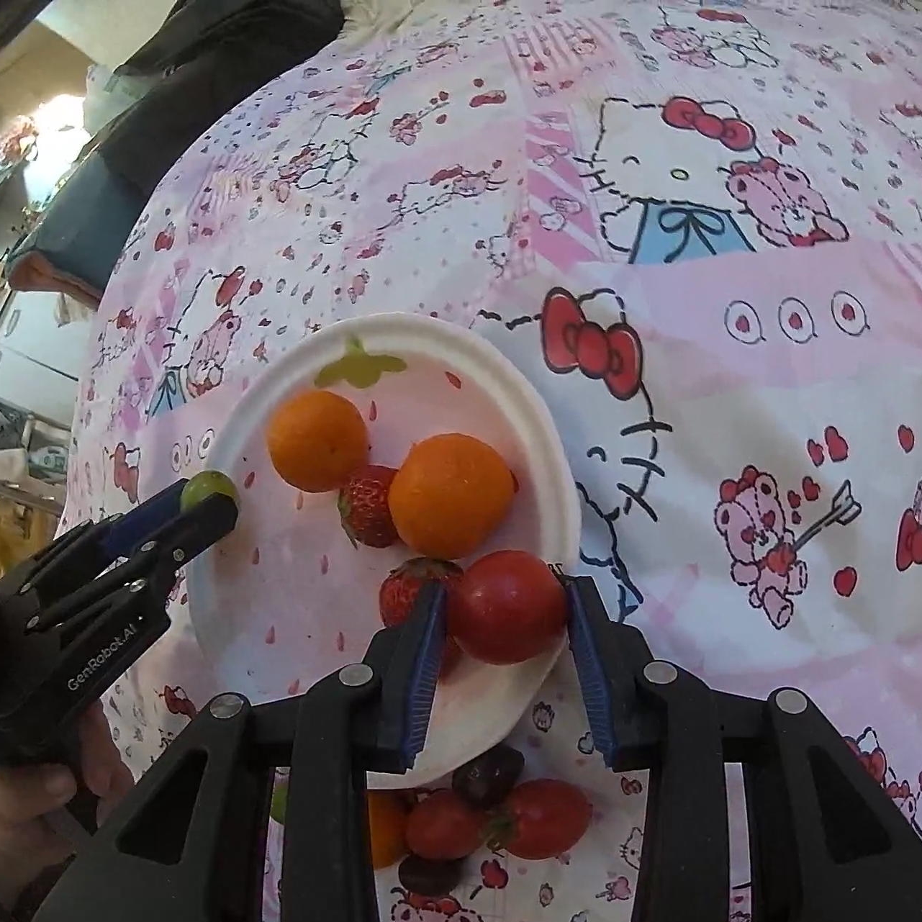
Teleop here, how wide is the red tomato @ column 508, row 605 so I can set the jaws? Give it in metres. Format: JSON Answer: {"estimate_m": 0.033}
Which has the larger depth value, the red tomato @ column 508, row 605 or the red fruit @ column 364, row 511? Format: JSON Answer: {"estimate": "red fruit"}
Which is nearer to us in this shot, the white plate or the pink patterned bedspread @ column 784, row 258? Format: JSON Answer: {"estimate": "pink patterned bedspread"}
